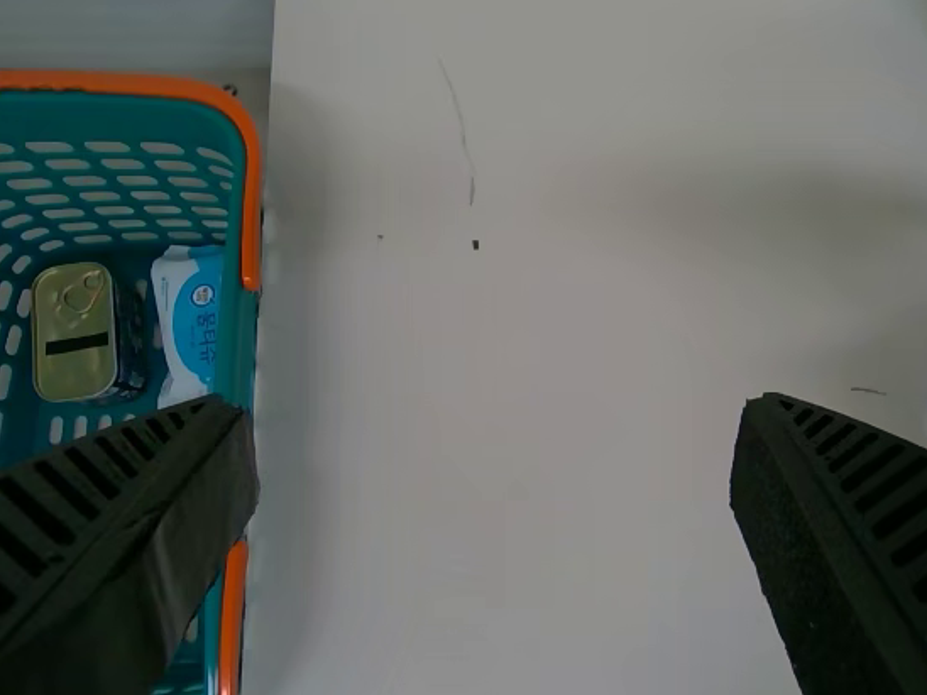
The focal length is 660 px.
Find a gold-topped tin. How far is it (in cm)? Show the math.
Pixel: (75, 323)
Edge pixels: (83, 262), (90, 399)
Apparent size = sqrt((90 - 83)**2 + (399 - 262)**2) = 137 px
Real size ~ 10.2 cm
Distance from the camera = focal length * real size / apparent size = 660 * 10.2 / 137 = 49.1 cm
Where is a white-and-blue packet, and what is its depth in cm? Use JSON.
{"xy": [190, 315], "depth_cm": 47.3}
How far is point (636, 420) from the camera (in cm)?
39.2
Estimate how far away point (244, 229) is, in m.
0.33
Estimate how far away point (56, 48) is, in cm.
52.1
